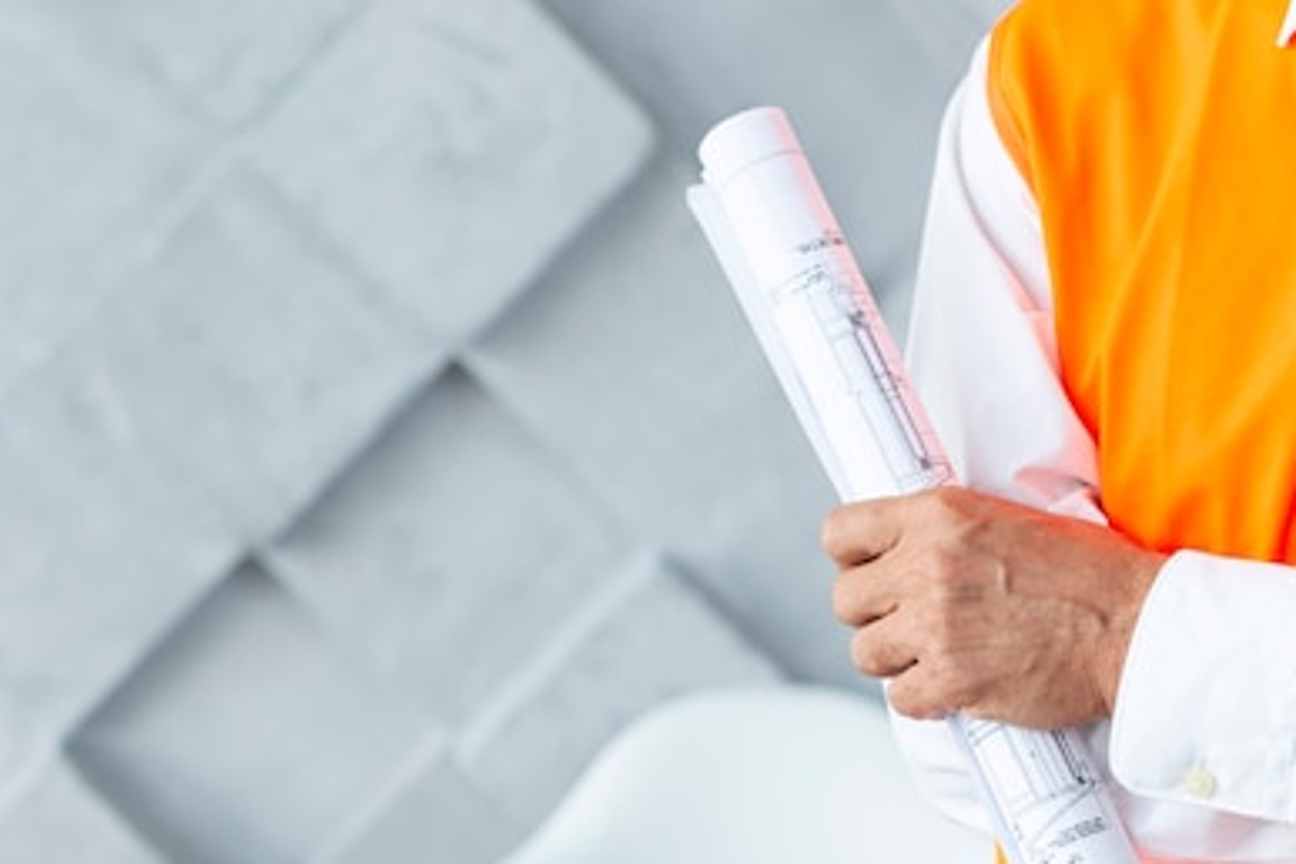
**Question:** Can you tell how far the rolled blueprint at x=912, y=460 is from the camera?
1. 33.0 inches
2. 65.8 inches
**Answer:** 2. 65.8 inches

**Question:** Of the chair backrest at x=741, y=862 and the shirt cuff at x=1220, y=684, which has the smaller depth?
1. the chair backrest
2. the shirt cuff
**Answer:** 2. the shirt cuff

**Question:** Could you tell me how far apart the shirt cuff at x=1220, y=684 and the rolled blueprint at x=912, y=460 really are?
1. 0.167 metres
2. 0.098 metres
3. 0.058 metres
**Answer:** 1. 0.167 metres

